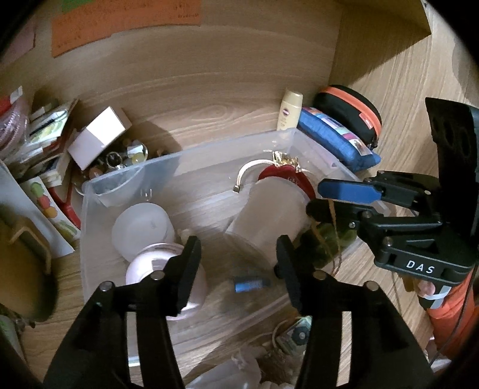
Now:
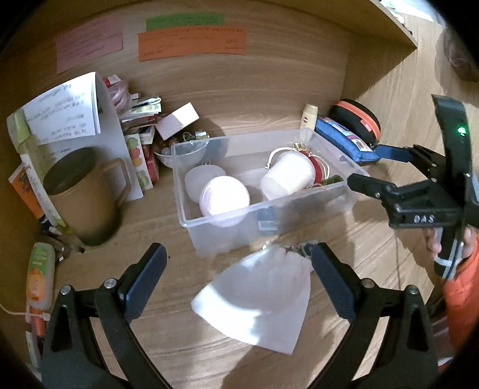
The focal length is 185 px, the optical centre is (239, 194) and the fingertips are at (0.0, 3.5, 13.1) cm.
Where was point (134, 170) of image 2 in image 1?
[50, 222]
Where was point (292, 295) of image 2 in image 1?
out of view
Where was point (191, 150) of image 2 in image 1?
[117, 183]
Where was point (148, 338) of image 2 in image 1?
out of view
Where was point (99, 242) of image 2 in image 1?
[43, 319]
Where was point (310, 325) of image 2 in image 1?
out of view
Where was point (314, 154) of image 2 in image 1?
[303, 167]
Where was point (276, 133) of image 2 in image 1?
[246, 138]
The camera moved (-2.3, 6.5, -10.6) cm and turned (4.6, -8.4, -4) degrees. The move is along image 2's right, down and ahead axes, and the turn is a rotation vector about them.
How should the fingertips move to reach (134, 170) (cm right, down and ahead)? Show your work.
Same point in image 1: (50, 222)
Lens distortion: too large to triangulate
Estimated depth ≈ 24.6 cm
Right of the camera ≈ -16.0 cm
Down from the camera ≈ -3.7 cm
Offset = (right, down, depth) - fingertips = (-16.0, -3.7, 24.6) - (0.0, 3.5, 13.1) = (-16.0, -7.2, 11.5) cm
Would the fingertips close on that exact spot? no
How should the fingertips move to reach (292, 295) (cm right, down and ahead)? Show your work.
Same point in image 1: out of view, so can't triangulate
Estimated depth ≈ 15.6 cm
Right of the camera ≈ 5.2 cm
Down from the camera ≈ 9.8 cm
Offset = (right, down, depth) - fingertips = (5.2, 9.8, 15.6) - (0.0, 3.5, 13.1) = (5.2, 6.3, 2.5) cm
Would the fingertips close on that exact spot? no
